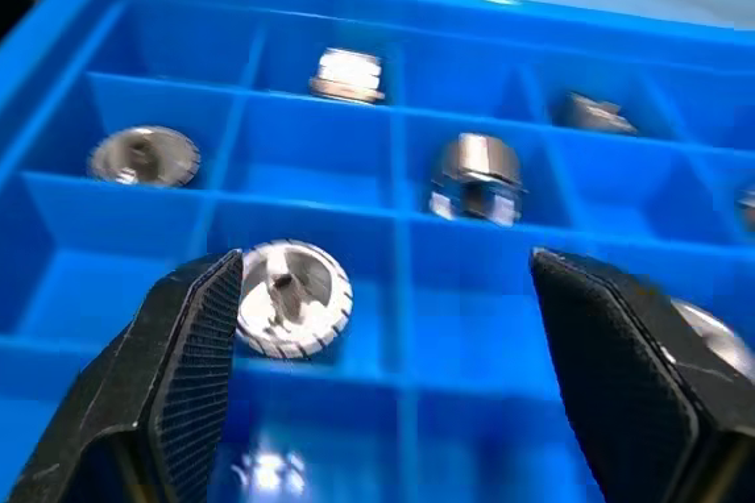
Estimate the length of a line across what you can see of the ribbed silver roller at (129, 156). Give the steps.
True span ≈ 3.3 cm
Edge pixels: (91, 156), (199, 156)
Apparent span = 199 - 91 = 108 px
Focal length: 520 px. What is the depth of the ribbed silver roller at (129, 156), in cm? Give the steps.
Depth = focal length · true span / apparent span = 520 · 3.3 / 108 = 15.9 cm
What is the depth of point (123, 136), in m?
0.17
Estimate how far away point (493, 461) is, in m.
0.13
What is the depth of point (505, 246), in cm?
15.2
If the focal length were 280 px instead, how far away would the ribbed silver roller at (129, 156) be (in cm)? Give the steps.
Depth = focal length · true span / apparent span = 280 · 3.3 / 108 = 8.6 cm
